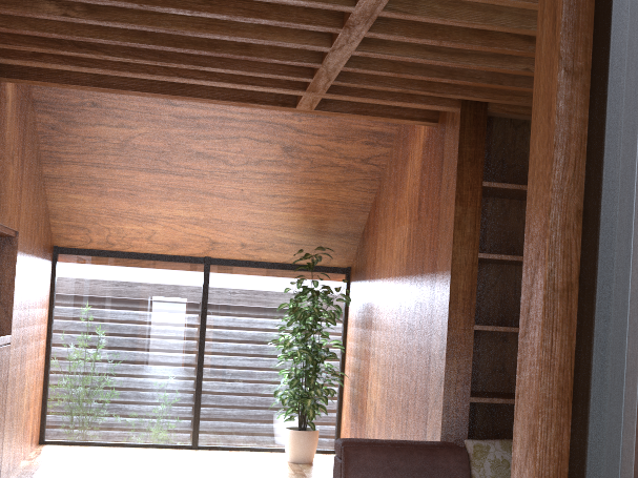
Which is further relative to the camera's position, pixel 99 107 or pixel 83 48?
pixel 99 107

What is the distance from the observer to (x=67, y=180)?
6.79 metres

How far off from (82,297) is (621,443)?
662 cm

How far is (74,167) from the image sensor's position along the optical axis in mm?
6680

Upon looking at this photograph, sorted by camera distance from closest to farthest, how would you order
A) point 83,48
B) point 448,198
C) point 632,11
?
point 632,11 < point 83,48 < point 448,198

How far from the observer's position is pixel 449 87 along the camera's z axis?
4.63m

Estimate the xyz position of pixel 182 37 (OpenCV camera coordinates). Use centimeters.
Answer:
(-60, -88, 418)

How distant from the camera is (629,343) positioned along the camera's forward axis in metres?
1.29

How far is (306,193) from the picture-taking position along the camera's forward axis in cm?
696

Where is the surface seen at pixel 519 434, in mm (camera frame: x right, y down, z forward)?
(319, 311, 1455)

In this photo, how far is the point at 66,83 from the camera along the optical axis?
5046 mm

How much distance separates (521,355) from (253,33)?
8.97ft

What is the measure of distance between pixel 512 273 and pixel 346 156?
70.0 inches

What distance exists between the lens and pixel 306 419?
7318mm

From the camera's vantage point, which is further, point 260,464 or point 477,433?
point 260,464

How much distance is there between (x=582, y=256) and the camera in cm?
141

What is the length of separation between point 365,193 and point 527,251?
5490 mm

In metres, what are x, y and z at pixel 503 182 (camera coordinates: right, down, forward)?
(1.06, -0.33, 5.33)

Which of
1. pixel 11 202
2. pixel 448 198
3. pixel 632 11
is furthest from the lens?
pixel 11 202

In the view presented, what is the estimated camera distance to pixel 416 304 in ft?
18.0

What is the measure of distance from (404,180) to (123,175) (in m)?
2.07

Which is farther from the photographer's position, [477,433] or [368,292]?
[368,292]

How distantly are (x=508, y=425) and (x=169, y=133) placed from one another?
298cm
